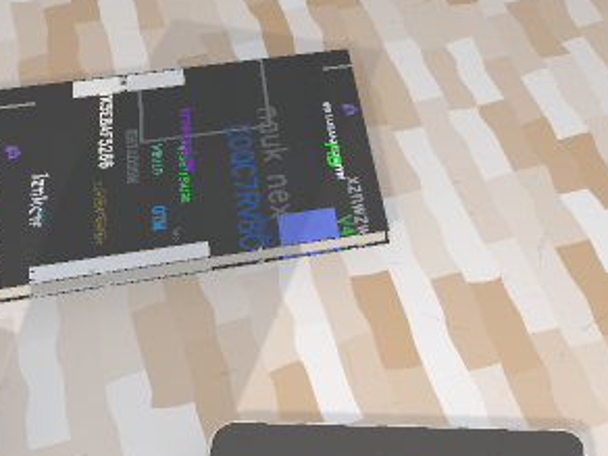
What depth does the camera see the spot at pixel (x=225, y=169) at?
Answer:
61.0 cm
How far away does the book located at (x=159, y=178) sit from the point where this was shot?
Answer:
60.9 cm
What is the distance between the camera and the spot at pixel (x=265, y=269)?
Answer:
57.8 cm
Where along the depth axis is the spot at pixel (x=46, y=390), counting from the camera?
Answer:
54.3 cm
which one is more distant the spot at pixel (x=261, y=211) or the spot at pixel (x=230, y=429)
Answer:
the spot at pixel (x=261, y=211)
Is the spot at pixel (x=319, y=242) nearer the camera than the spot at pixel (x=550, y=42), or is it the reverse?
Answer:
the spot at pixel (x=319, y=242)
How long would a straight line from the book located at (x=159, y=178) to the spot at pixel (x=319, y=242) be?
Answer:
9.2 cm
